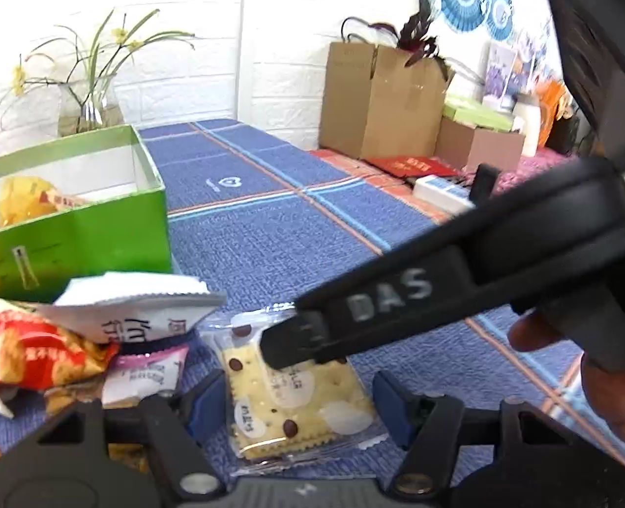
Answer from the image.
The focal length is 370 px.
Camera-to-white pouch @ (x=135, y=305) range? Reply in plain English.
Roughly 135 millimetres.

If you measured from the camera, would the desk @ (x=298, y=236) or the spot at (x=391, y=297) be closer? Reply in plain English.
The spot at (x=391, y=297) is closer.

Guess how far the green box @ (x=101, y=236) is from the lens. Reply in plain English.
That's 183 millimetres.

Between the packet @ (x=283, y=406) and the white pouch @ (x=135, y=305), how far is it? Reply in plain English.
Best guess: 72 millimetres.

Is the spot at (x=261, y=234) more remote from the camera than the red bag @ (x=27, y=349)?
yes

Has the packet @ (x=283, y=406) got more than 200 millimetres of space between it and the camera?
no

